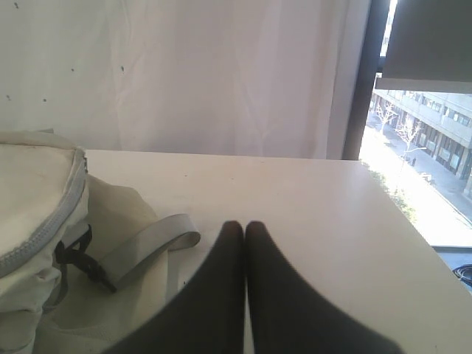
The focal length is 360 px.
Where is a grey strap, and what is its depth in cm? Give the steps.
Position in the image: (174, 232)
Edges: (106, 271), (192, 223)
Span in pixels = sqrt((192 - 106)^2 + (271 - 223)^2) = 98 px
Physical span: about 11.6 cm
Depth = focal length * physical span / span in pixels = 360 * 11.6 / 98 = 42.6 cm
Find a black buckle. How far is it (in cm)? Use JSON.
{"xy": [76, 256], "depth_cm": 35.2}
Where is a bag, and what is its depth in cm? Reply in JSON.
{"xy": [63, 217], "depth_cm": 29.1}
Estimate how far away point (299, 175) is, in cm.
71.4
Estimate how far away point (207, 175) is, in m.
0.680
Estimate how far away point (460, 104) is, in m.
1.078
